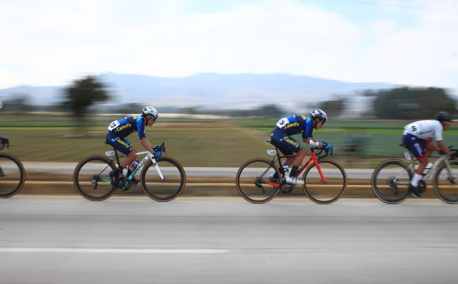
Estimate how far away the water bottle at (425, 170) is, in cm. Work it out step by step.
Edges: (414, 167), (433, 164)
True span ≈ 32.4 cm
Span in pixels = sqrt((433 - 414)^2 + (167 - 164)^2) = 19 px
Focal length ≈ 380 px
Distance = focal length * true span / span in pixels = 380 * 32.4 / 19 = 648.0 cm
